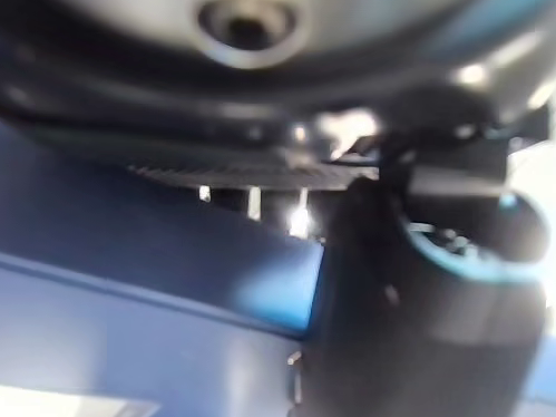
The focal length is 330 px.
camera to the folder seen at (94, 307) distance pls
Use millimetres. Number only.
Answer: 67
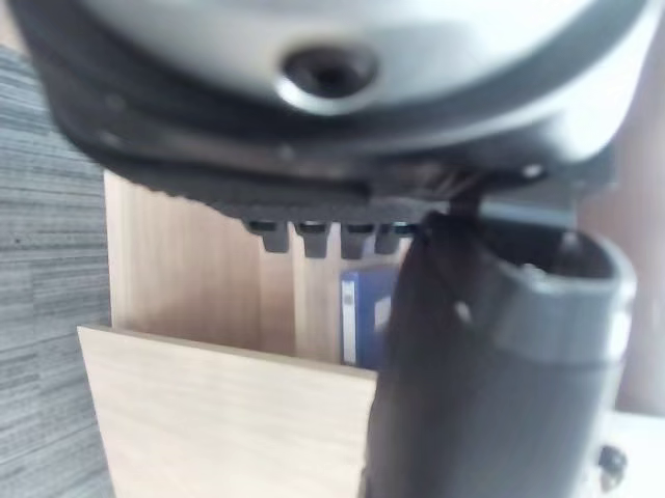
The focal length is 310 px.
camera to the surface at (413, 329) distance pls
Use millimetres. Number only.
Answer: 60
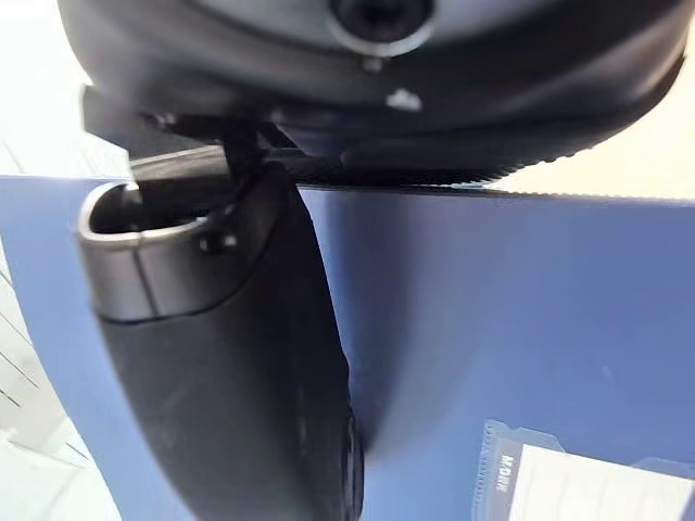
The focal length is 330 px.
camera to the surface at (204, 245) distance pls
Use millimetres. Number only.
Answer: 44
